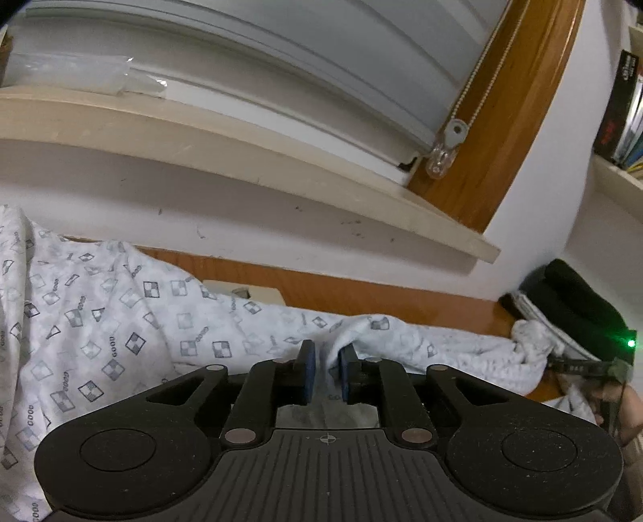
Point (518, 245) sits 51 centimeters from the camera.
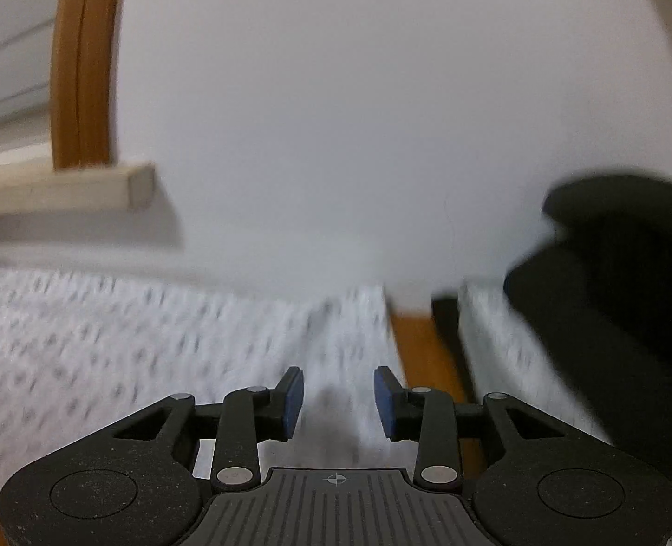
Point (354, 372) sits 21 centimeters from the camera.
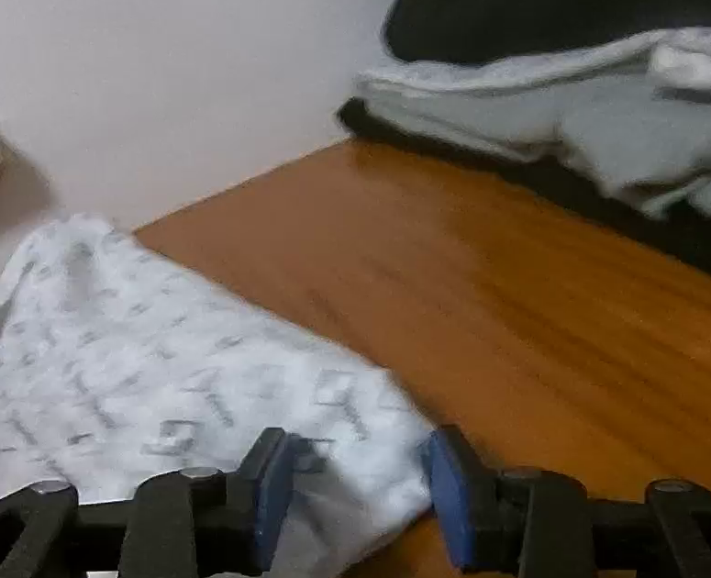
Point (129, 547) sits 7 centimeters from the camera.
